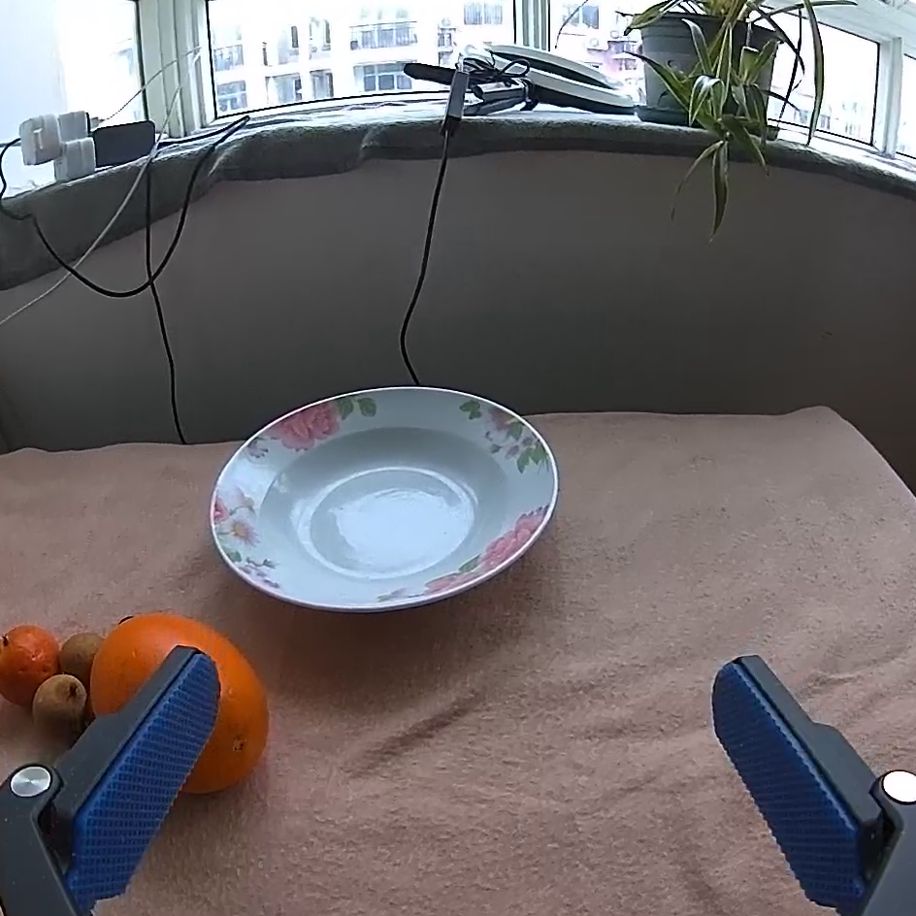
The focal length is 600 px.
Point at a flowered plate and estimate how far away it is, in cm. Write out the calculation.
Position in the image: (396, 498)
Opposite edges: (212, 525), (556, 473)
Span in the image = sqrt((556 - 212)^2 + (525 - 473)^2) = 348 px
True span: about 17.5 cm
Depth = focal length * true span / span in the image = 600 * 17.5 / 348 = 30.2 cm
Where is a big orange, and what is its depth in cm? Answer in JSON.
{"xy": [137, 646], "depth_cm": 18.4}
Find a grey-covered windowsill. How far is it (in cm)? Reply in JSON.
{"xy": [320, 139], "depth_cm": 40.2}
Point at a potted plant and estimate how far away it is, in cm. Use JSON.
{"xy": [713, 33], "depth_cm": 33.0}
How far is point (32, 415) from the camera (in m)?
0.527
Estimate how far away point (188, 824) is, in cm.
18.2
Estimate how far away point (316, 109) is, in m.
0.982
